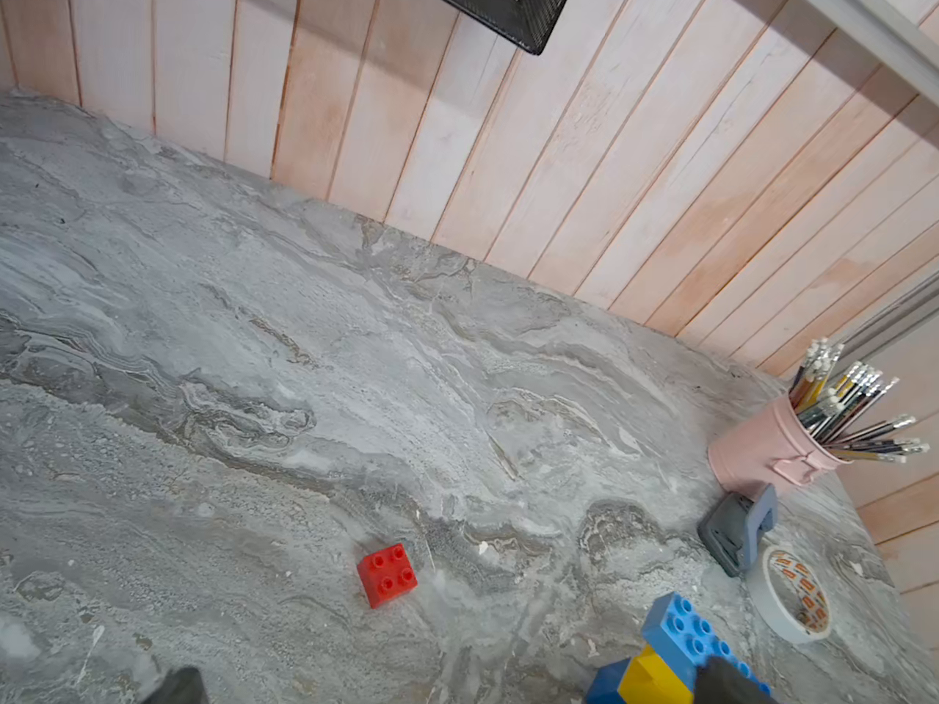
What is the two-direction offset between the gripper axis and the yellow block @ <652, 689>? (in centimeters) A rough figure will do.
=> Right: 13 centimeters, down: 22 centimeters.
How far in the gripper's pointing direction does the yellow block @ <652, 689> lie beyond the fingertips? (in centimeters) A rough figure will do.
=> Approx. 15 centimeters.
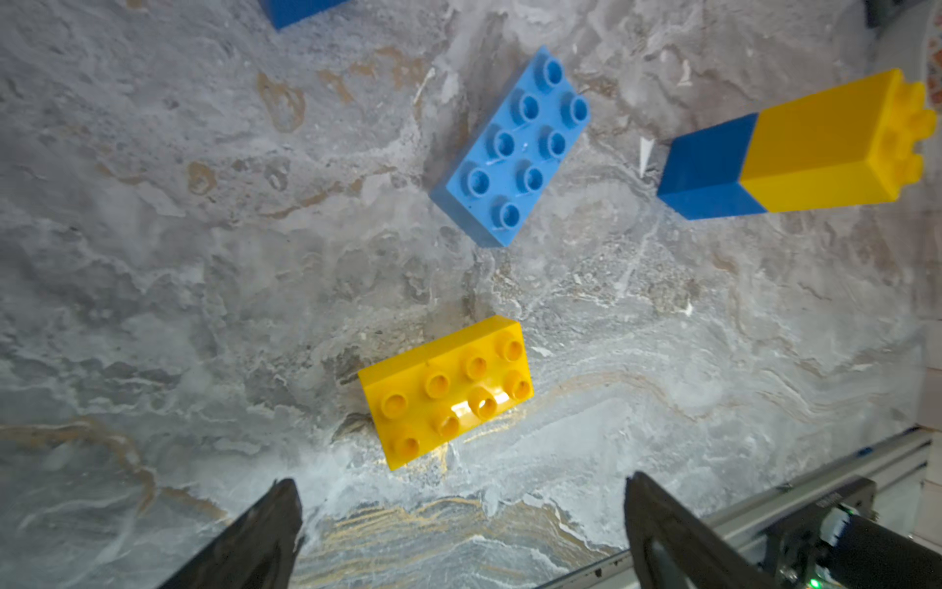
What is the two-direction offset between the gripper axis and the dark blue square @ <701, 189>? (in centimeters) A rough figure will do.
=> Right: 12 centimeters, up: 6 centimeters.
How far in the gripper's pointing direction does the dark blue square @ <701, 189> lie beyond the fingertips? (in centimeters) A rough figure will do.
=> Approx. 10 centimeters.
